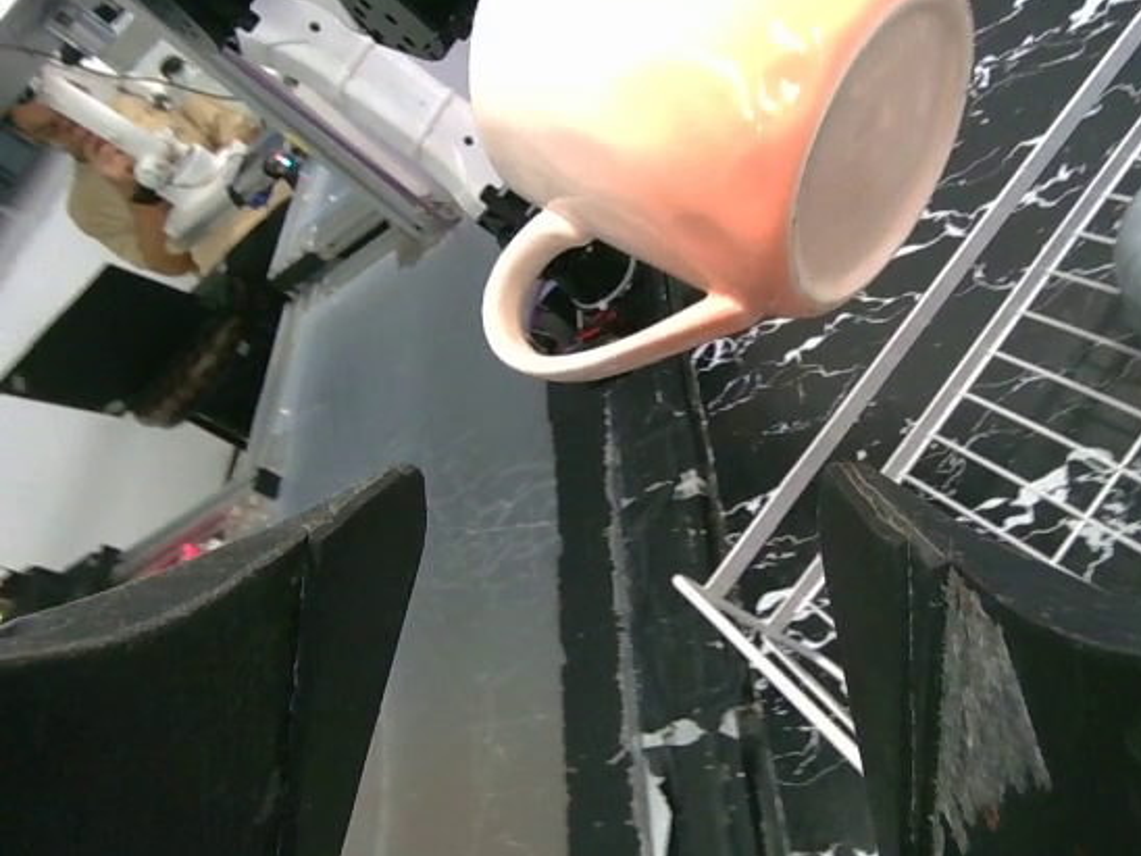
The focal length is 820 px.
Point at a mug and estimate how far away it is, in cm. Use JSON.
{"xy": [719, 76], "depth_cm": 15.4}
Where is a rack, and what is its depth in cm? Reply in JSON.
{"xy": [1112, 428], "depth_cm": 40.8}
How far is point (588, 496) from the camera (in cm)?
59.6
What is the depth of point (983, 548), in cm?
9.7
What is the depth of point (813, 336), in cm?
55.2
